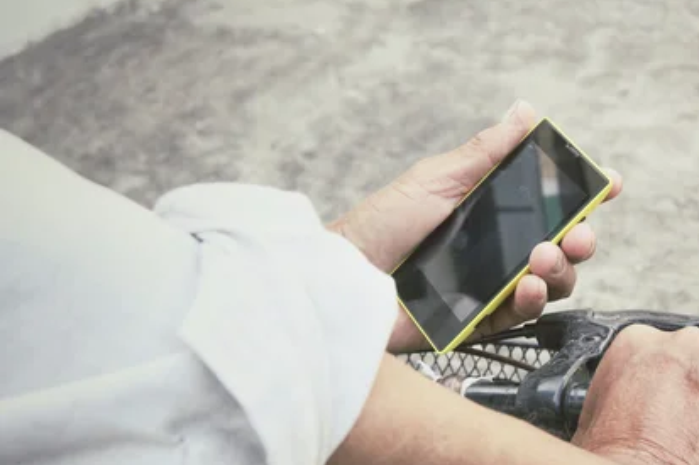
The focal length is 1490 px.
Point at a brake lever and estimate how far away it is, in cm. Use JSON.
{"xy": [601, 332], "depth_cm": 69.4}
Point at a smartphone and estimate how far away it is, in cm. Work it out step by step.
Location: (496, 235)
Edges: (415, 322), (577, 147)
Size in pixels = √((577 − 415)² + (322 − 147)²) = 238 px
Actual size ≈ 12.5 cm
Distance = focal length × actual size ÷ size in pixels = 1490 × 12.5 ÷ 238 = 78.3 cm
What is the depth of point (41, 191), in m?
0.477
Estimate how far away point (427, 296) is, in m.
0.787
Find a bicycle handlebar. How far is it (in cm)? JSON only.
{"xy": [576, 401], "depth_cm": 64.8}
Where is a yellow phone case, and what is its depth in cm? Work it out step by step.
Location: (527, 268)
Edges: (434, 349), (589, 156)
Size in pixels = √((589 − 434)² + (349 − 156)²) = 248 px
Actual size ≈ 12.8 cm
Distance = focal length × actual size ÷ size in pixels = 1490 × 12.8 ÷ 248 = 76.9 cm
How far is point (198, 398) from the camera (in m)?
0.476
